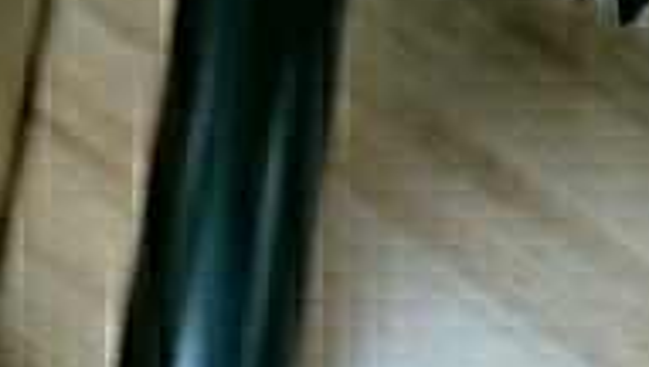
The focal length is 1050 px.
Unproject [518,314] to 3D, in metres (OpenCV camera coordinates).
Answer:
(0.035, 0.024, 0.190)

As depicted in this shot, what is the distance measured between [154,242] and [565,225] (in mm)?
93

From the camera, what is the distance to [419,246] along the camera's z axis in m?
0.19

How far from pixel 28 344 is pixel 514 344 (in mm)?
88

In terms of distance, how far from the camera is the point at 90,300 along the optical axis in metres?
0.20

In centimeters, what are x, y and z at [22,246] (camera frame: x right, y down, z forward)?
(-5.5, 1.2, 19.8)

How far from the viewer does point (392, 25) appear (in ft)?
0.66

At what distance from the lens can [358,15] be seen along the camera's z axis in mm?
202

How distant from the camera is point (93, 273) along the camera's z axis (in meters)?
0.20

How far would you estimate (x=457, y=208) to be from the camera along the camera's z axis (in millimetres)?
194

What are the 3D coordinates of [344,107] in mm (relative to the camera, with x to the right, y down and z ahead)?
(4, -15, 199)

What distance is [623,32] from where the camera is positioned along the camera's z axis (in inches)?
7.80

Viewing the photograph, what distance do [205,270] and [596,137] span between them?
0.10m

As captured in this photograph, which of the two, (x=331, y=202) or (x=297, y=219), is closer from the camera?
(x=297, y=219)

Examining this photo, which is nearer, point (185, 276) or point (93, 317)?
point (185, 276)

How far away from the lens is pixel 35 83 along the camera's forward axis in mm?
203

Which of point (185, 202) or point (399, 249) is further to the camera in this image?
point (399, 249)

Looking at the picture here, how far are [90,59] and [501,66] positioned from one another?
7.8cm

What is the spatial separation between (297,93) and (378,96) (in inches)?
2.79

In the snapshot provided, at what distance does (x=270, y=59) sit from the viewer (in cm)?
12.8
